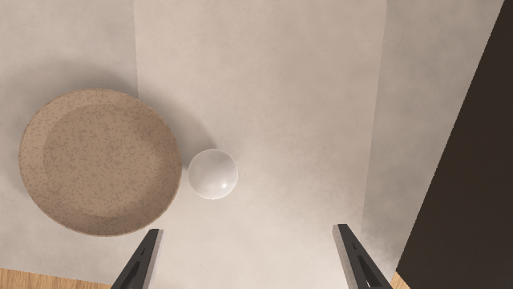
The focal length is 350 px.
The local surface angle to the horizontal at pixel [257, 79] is 0 degrees.
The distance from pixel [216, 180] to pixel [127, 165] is 5.3 inches.
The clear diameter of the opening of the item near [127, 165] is 7.8 inches.
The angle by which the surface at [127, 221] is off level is 36 degrees.
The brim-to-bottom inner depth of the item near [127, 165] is 0.7 inches.
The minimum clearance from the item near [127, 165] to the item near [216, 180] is 0.4 inches.
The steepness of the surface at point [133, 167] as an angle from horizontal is 0 degrees.
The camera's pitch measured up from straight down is 16 degrees.
